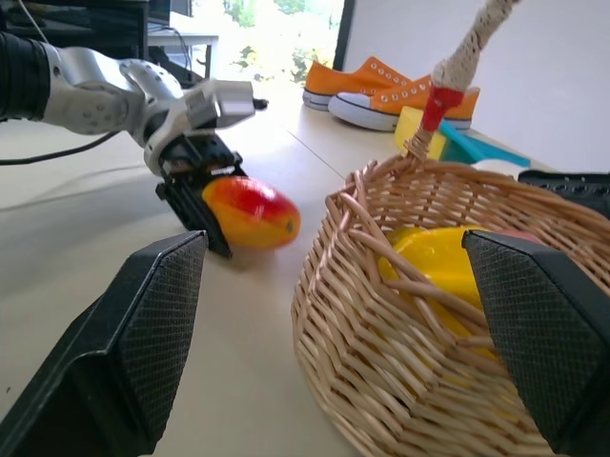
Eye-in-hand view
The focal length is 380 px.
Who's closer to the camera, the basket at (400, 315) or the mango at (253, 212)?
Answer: The basket
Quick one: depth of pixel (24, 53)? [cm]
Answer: 26.3 centimetres
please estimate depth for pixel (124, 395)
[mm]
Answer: 59 millimetres
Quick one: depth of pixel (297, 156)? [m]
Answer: 0.514 metres
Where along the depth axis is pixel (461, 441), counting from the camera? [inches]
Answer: 6.1 inches
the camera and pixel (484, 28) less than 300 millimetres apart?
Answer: Yep
